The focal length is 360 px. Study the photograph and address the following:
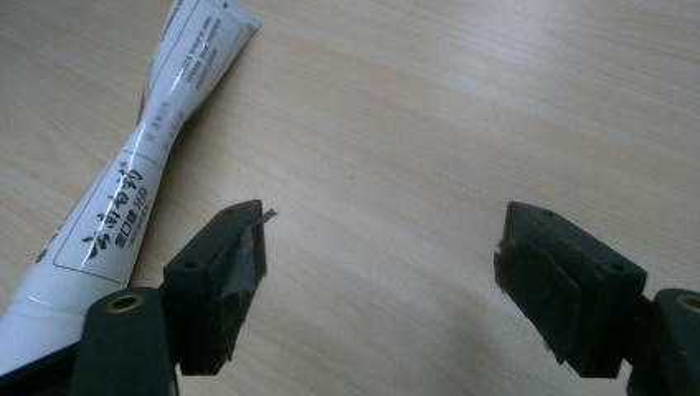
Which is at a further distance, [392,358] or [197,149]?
[197,149]

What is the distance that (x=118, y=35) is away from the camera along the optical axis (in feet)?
0.734

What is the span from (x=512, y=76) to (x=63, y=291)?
0.204m

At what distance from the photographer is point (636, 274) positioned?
61mm

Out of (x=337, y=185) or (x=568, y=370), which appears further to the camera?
(x=337, y=185)

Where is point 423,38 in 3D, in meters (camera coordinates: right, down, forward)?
(0.041, -0.089, 0.200)

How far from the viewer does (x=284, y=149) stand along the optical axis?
0.550ft

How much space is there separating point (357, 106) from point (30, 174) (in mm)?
162

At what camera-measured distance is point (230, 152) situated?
6.65 inches

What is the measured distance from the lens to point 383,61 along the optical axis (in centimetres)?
19.3

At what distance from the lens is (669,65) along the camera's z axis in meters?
0.177

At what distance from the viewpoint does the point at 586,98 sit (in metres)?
0.170

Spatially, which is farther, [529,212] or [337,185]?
[337,185]

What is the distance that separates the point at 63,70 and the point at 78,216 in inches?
5.77

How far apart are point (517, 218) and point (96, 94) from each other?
22.1 centimetres

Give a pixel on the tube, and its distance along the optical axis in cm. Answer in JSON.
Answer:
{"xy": [124, 185], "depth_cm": 12.6}

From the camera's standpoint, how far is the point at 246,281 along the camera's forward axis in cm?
8.3

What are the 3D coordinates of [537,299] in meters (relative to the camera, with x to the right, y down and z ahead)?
(0.042, 0.023, 0.079)
